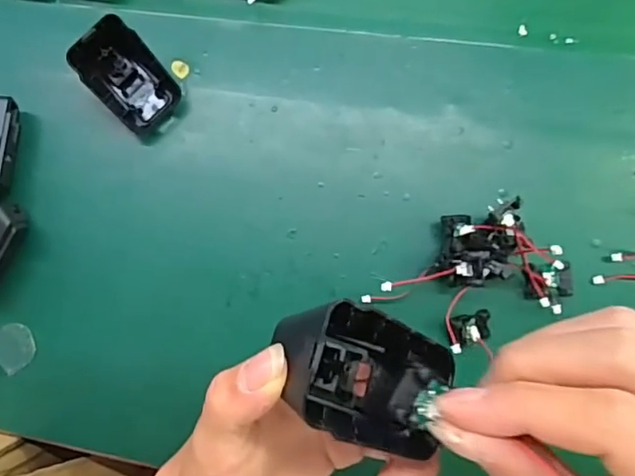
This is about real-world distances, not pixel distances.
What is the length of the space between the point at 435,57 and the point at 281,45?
99 mm

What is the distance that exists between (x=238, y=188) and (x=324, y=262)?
0.239 feet

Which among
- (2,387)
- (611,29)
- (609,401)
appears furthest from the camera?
(611,29)

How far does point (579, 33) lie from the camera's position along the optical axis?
0.39 metres

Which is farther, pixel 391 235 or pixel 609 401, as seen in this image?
pixel 391 235

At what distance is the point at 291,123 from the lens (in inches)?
14.16

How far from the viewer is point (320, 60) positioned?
366mm

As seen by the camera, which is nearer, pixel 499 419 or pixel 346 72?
pixel 499 419

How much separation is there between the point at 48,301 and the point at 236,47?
0.21 metres

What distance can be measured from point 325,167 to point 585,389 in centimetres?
21.7

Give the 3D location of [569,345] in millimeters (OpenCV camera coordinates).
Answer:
(72, 31, 182)

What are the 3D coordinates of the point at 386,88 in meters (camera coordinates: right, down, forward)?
(0.041, -0.096, 0.364)

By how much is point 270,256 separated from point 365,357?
0.14 meters

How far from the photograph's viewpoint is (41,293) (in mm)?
343

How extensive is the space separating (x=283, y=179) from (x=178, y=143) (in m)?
0.07

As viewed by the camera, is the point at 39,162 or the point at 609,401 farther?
the point at 39,162

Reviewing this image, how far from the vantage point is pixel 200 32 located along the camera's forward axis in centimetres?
36.8

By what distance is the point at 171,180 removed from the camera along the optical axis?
354 mm

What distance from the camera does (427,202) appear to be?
1.182 feet

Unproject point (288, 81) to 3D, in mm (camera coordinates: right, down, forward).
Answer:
(-21, -103, 363)

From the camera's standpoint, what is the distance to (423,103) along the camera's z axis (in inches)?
14.36

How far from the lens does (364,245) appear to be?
0.36 meters

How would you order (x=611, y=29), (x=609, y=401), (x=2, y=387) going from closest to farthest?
(x=609, y=401)
(x=2, y=387)
(x=611, y=29)
